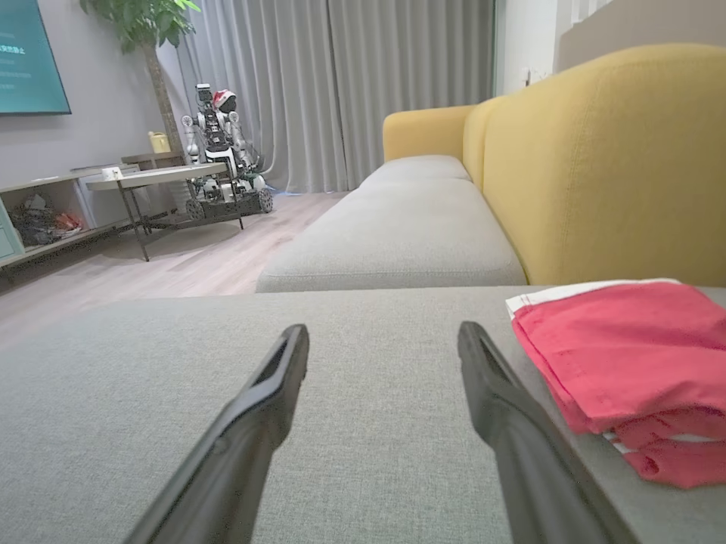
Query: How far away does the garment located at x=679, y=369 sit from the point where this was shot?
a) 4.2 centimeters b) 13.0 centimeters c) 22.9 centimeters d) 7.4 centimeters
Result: c
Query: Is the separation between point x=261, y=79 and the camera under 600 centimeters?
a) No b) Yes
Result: b
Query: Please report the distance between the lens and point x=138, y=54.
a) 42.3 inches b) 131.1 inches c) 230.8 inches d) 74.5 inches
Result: b
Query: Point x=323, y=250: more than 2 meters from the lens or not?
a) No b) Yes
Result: a
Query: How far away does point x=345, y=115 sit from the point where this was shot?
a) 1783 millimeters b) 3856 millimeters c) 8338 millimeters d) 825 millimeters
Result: b
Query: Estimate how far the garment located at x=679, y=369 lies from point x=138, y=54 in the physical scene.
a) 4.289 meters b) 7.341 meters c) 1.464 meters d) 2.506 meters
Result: a
